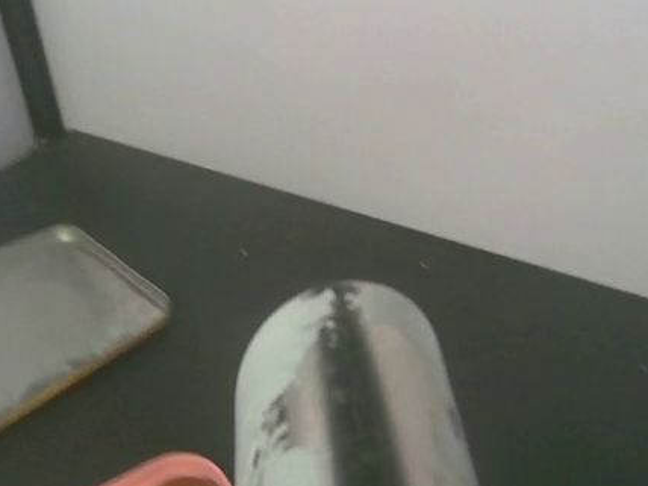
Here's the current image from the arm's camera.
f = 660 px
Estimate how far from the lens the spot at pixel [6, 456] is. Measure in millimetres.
447 millimetres
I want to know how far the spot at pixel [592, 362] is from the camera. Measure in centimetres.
51.9 centimetres
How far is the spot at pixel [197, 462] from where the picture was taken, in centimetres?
43.0 centimetres
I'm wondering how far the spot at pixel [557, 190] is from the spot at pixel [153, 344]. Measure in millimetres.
375 millimetres
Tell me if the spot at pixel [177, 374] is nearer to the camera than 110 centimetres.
Yes
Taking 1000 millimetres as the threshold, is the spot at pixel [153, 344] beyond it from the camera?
No
